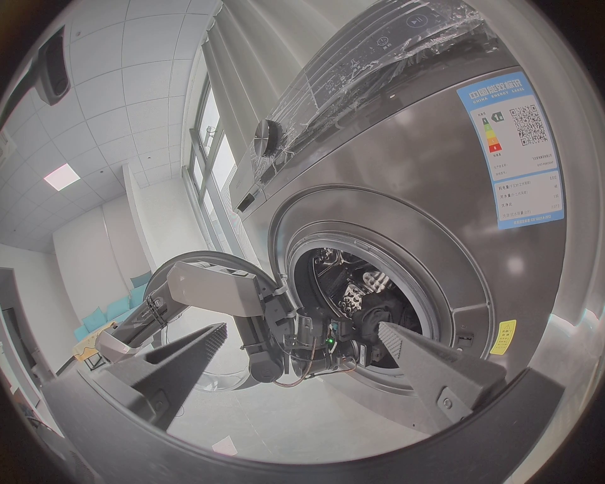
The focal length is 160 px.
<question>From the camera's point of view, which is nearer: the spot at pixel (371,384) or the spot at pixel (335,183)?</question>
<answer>The spot at pixel (335,183).</answer>
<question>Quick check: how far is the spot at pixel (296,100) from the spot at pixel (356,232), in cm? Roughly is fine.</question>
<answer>18 centimetres.</answer>
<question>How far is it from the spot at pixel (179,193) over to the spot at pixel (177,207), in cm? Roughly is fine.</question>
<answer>36 centimetres.</answer>
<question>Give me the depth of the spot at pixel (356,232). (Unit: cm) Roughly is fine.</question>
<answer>19 centimetres.</answer>
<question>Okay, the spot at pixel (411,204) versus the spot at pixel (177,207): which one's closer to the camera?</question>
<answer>The spot at pixel (411,204).</answer>
